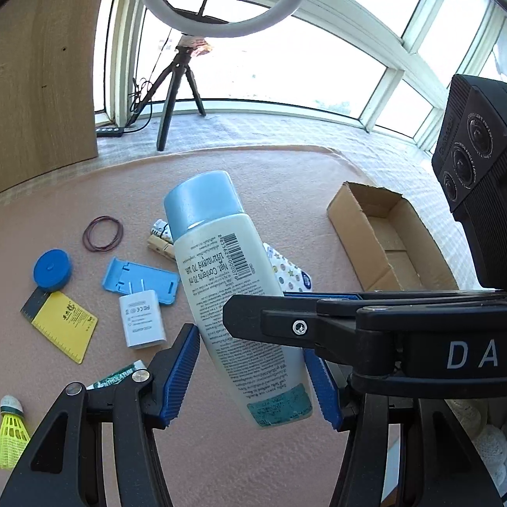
Prompt: Relative to where the cardboard box at pixel (393,252) is, is the light-blue cap at pixel (207,197) farther from the lens or closer to it?
A. closer
B. farther
Response: A.

Prompt: In this image, would the light-blue cap at pixel (207,197) be right or left of the cardboard box at pixel (393,252)?
A. left
B. right
Response: A.

Prompt: To reach where the white adapter sits, must the light-blue cap at pixel (207,197) move closer to the camera or farther from the camera?
A. farther
B. closer
Response: A.

Prompt: To bring the white adapter to the cardboard box at pixel (393,252), is the motion to the right or to the left in the image?
A. right
B. left
Response: A.

